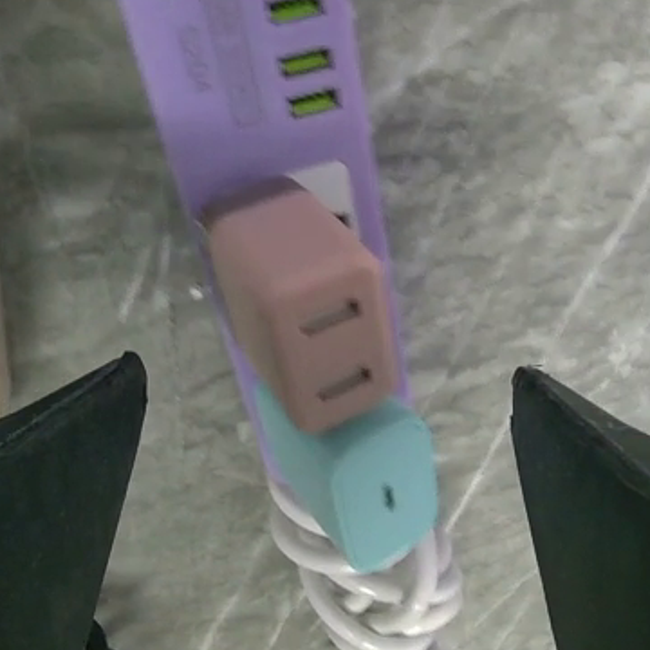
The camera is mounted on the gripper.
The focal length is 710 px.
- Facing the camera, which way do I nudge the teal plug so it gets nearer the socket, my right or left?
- right
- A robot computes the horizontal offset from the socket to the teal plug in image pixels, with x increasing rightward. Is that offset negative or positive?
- positive
